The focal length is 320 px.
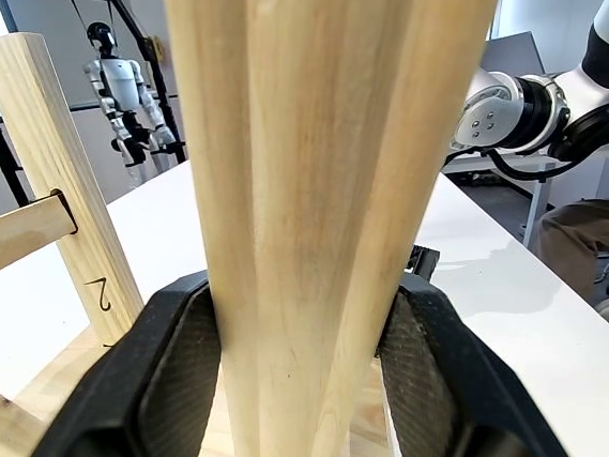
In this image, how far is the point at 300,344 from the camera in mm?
77

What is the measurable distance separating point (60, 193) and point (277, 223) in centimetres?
18.5

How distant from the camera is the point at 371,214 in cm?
6.2

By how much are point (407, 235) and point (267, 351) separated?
44 millimetres

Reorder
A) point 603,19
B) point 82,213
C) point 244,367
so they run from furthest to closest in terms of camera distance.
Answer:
1. point 603,19
2. point 82,213
3. point 244,367

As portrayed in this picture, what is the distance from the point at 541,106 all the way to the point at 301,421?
34.9 cm

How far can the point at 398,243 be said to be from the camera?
0.07 metres

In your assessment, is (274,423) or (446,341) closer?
(446,341)

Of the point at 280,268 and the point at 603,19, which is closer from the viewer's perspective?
the point at 280,268

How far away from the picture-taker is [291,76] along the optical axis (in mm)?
52

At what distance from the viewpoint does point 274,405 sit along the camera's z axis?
0.09 meters

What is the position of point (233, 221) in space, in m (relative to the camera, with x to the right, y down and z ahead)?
(-0.014, -0.001, 0.064)

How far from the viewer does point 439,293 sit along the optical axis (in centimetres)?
7.4

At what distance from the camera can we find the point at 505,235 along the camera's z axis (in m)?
0.39

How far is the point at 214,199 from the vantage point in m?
0.06

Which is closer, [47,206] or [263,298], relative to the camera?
[263,298]

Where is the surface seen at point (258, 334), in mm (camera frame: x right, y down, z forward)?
(-11, 26, 77)

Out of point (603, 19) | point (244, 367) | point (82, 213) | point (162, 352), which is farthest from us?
point (603, 19)

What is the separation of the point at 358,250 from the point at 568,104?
14.79 inches

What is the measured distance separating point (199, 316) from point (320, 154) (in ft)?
0.15

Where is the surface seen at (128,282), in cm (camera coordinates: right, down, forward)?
(-12.6, 3.9, 23.1)

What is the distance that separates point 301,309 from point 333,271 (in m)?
0.01

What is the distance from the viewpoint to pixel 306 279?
0.223 feet
